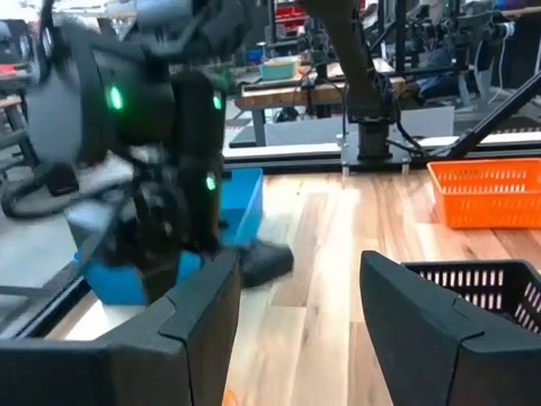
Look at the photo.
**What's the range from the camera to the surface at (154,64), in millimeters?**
232 millimeters

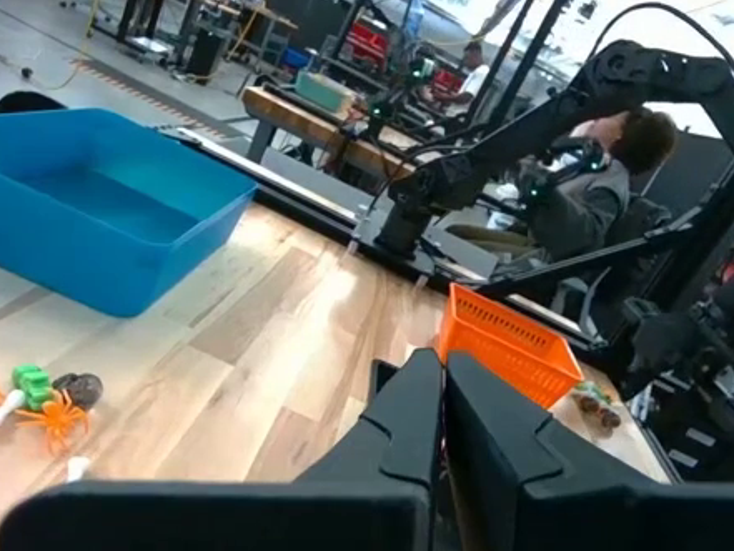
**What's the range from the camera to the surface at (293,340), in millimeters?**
476 millimeters

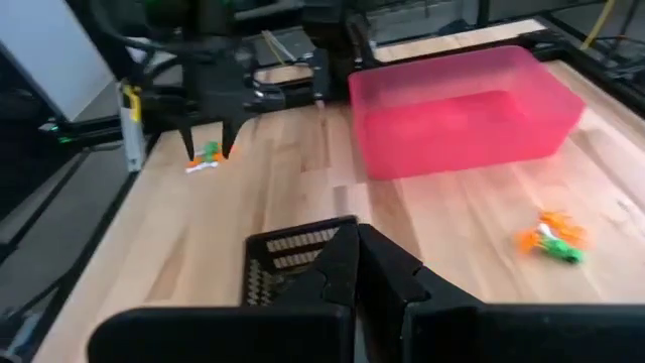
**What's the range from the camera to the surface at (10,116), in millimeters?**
583 millimeters

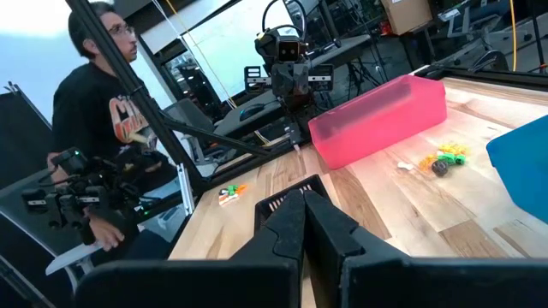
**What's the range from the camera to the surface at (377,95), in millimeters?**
669 millimeters

